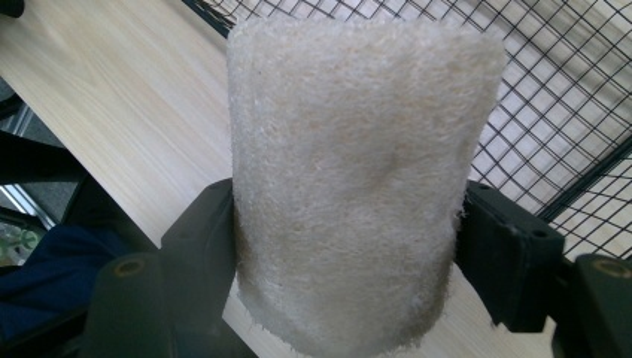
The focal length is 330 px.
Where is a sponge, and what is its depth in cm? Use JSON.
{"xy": [351, 185], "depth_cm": 6.5}
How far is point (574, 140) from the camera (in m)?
0.20
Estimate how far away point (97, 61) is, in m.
0.29
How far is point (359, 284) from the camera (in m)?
0.07
